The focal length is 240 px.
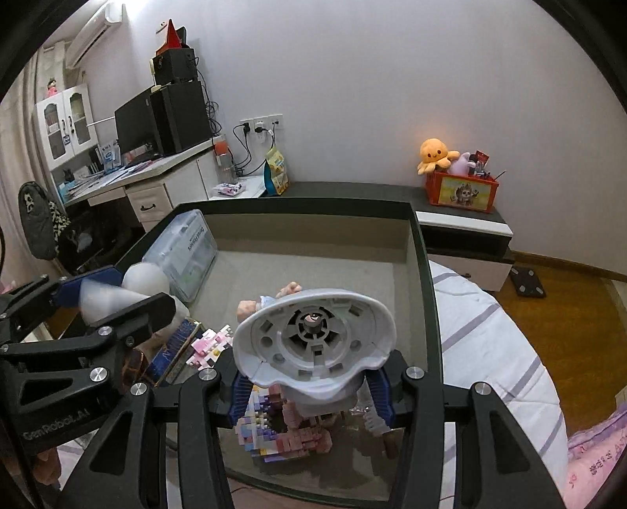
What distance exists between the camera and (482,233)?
2.633 feet

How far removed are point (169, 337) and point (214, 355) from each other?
5.8cm

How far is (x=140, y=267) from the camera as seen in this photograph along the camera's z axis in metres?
0.154

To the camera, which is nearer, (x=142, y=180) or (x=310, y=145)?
(x=142, y=180)

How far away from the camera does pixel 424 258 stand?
0.495 feet

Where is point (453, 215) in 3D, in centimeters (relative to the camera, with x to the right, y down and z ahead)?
(58.2, -17.1, 87.8)

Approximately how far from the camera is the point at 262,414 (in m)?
0.106

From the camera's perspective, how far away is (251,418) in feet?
0.338

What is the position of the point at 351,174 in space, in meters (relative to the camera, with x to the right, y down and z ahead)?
(0.190, -0.404, 1.176)

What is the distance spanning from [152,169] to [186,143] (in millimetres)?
256

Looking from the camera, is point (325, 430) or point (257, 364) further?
point (325, 430)

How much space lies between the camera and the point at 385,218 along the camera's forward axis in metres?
0.220

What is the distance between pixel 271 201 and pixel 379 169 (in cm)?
102.0

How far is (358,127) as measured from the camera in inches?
40.02

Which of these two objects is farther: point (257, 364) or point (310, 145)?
point (310, 145)

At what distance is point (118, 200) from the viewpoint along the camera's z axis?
1.700 meters

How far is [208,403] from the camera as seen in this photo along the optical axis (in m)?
0.063

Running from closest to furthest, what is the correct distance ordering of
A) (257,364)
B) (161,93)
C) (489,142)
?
(257,364) → (161,93) → (489,142)

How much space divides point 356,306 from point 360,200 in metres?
0.163

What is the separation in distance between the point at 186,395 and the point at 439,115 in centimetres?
123.4

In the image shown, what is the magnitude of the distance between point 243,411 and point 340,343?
0.146 feet

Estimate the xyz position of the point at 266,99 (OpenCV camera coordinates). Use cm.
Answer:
(-22.6, -77.6, 101.4)

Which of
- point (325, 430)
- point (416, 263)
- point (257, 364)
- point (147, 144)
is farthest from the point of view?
point (147, 144)
